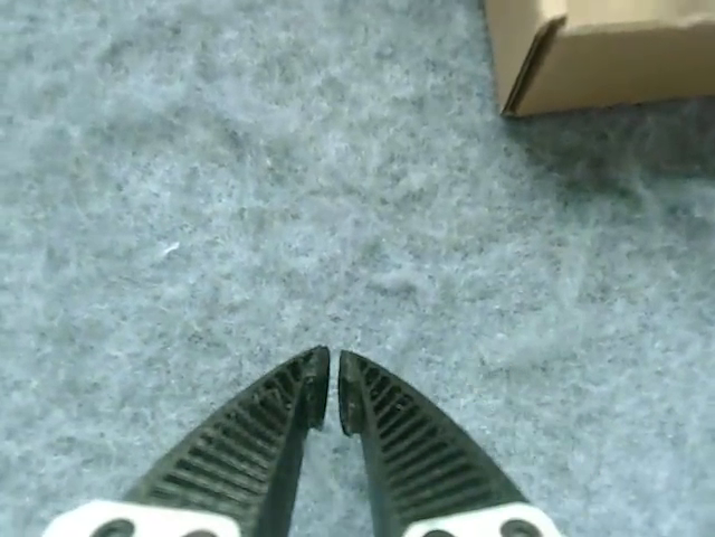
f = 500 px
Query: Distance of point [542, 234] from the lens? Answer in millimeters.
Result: Approximately 140mm.
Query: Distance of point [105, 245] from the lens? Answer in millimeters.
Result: Approximately 145mm.
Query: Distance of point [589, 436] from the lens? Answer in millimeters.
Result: Approximately 132mm.
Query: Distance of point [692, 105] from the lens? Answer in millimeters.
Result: Approximately 144mm.
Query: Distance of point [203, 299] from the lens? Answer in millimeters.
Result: Approximately 141mm.
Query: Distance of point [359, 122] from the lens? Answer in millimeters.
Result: Approximately 147mm.
